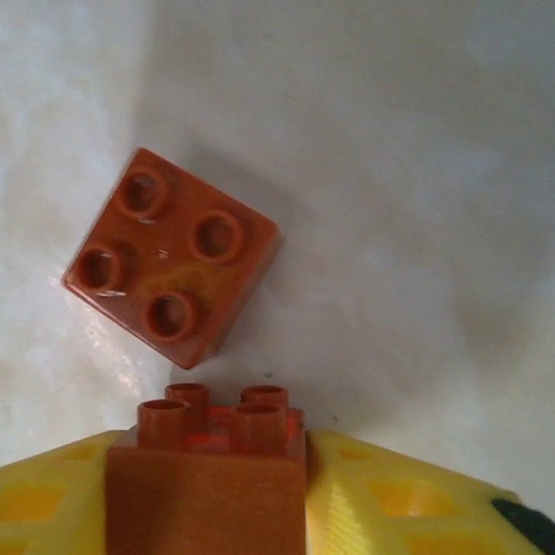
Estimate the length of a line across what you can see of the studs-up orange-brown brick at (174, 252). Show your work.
True size: about 3.0 cm
Opposite edges: (129, 331), (213, 188)
Apparent size = sqrt((213 - 129)^2 + (331 - 188)^2) = 166 px
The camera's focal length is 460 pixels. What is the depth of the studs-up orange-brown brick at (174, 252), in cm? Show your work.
Depth = focal length * true size / apparent size = 460 * 3.0 / 166 = 8.3 cm
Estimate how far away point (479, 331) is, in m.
0.090
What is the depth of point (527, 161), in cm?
8.9
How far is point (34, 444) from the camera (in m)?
0.110
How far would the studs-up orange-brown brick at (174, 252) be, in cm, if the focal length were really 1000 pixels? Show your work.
Depth = focal length * true size / apparent size = 1000 * 3.0 / 166 = 18.1 cm
